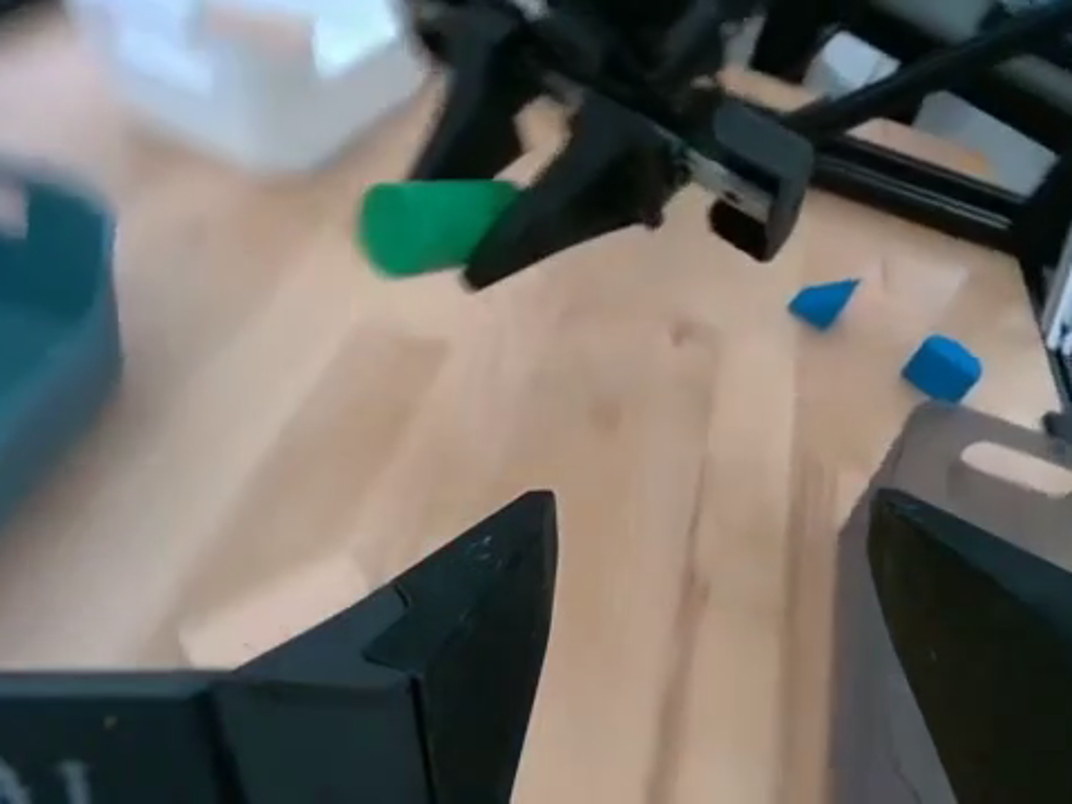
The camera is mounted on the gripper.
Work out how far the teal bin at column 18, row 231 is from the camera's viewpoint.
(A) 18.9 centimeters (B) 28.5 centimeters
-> B
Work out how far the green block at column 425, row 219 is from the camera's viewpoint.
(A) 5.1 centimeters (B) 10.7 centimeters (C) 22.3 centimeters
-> C
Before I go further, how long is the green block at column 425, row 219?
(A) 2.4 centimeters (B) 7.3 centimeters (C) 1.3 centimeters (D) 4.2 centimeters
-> D
